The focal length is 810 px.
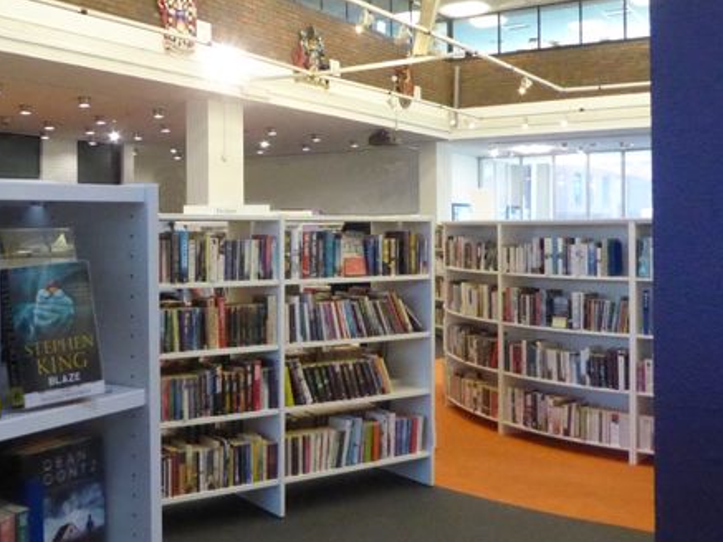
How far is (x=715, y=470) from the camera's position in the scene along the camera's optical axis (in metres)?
1.62

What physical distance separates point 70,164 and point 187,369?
396 inches

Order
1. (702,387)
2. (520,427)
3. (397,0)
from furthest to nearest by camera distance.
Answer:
(397,0) → (520,427) → (702,387)

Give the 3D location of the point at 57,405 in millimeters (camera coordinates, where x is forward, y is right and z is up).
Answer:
(1501, -577, -257)

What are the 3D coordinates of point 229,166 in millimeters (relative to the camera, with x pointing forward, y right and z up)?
(10414, -1726, 1369)

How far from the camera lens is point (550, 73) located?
15236 mm

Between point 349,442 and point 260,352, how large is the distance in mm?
945

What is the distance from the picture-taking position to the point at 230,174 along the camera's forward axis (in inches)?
412

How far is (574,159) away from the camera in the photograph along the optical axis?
1659 centimetres

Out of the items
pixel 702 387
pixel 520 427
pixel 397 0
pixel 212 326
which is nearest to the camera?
pixel 702 387

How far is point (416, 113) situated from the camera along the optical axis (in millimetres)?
13702

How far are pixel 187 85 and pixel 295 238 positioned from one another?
178 inches

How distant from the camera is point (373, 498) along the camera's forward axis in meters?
5.75

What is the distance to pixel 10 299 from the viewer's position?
1443 mm

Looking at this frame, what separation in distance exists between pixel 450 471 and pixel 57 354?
5388mm

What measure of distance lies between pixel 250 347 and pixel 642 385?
355cm

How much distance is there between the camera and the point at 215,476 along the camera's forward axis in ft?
16.5

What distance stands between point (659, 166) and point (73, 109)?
1017 centimetres

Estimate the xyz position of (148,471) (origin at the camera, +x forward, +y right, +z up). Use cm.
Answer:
(167, -44, -42)

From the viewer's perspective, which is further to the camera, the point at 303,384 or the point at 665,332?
the point at 303,384

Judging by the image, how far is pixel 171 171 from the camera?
18.2 meters

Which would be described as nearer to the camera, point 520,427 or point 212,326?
point 212,326

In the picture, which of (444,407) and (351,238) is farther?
(444,407)
